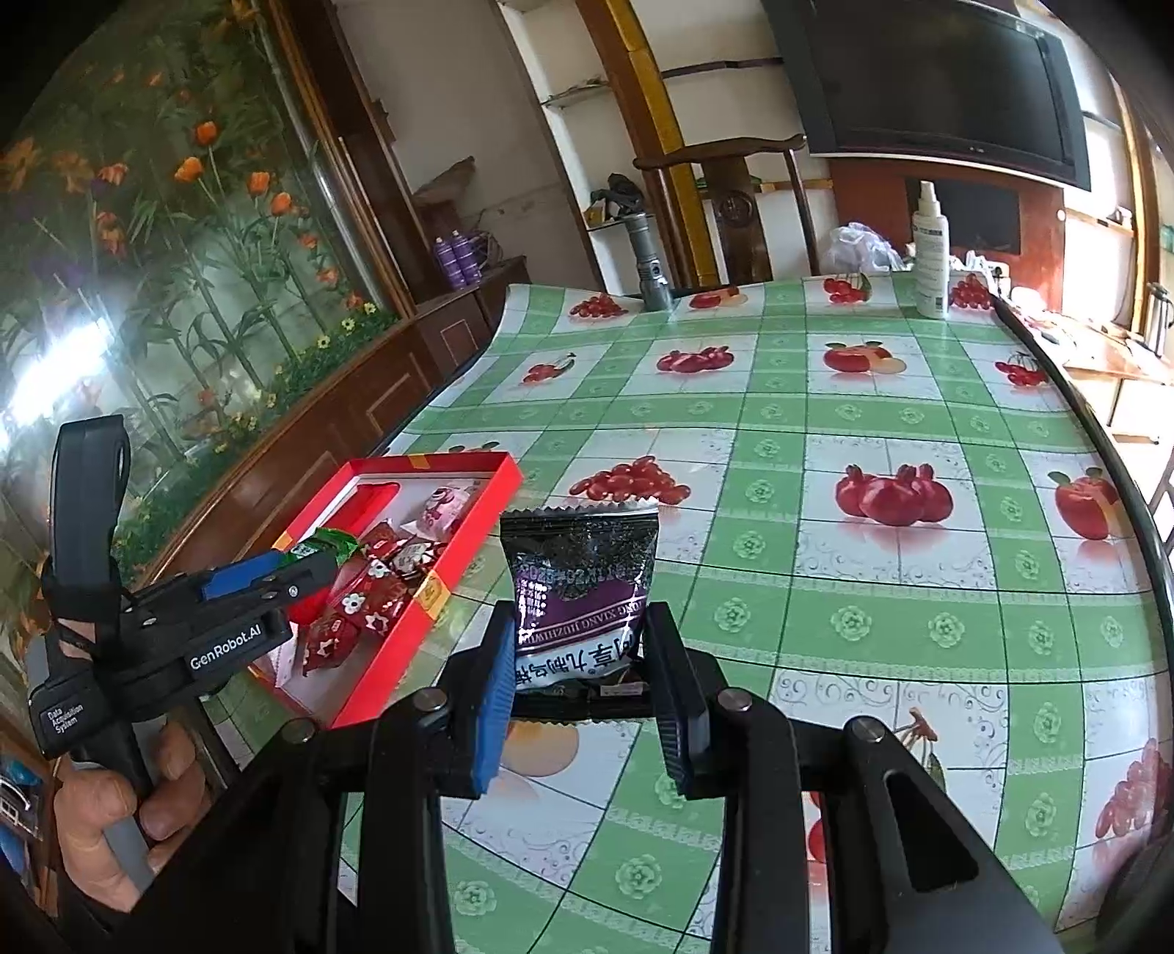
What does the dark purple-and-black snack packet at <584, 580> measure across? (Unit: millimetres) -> 36
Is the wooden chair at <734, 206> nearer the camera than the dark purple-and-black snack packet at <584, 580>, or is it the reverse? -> dark purple-and-black snack packet
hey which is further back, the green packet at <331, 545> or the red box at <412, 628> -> red box
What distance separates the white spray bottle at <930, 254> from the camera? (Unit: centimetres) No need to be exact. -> 35
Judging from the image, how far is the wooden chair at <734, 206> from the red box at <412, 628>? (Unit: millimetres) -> 1167
